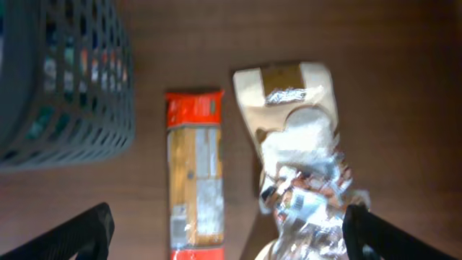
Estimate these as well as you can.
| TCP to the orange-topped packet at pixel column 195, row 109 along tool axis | 28 cm |
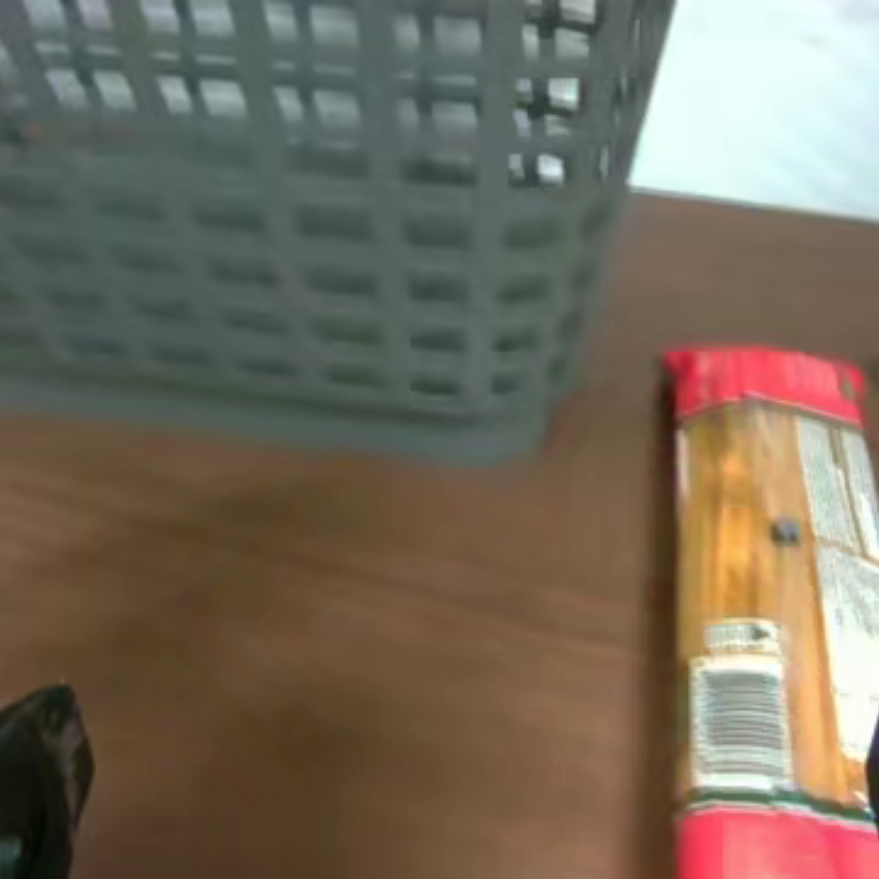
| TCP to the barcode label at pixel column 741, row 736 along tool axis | 10 cm |
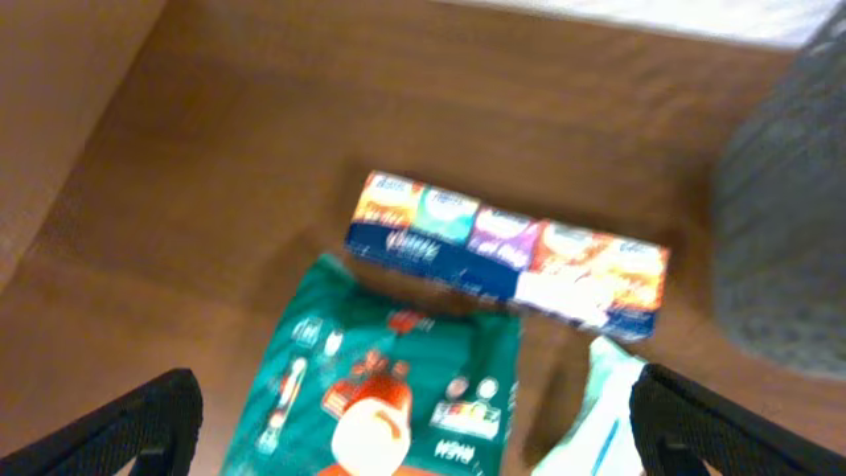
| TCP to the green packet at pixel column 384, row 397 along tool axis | 16 cm |
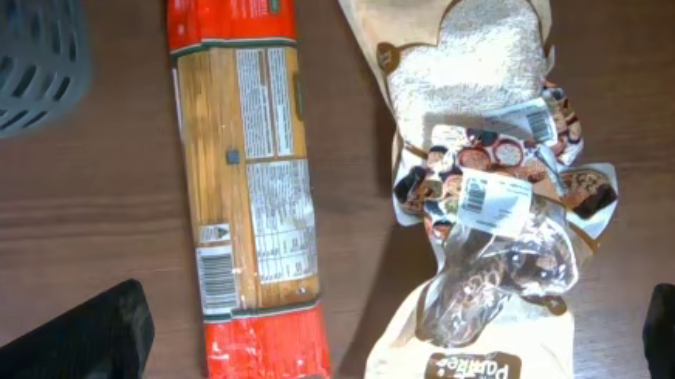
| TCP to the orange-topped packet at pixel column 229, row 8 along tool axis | 27 cm |
